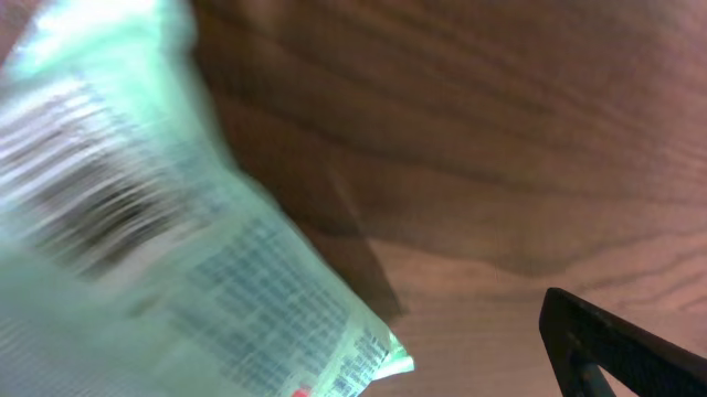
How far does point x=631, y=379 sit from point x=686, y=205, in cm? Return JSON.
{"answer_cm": 19.0}
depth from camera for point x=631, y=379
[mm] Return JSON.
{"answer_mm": 64}
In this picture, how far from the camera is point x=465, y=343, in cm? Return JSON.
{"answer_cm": 15.7}
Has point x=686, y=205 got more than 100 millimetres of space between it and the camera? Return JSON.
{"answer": true}
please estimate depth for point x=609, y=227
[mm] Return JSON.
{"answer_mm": 171}
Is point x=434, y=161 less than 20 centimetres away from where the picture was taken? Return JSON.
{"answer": true}
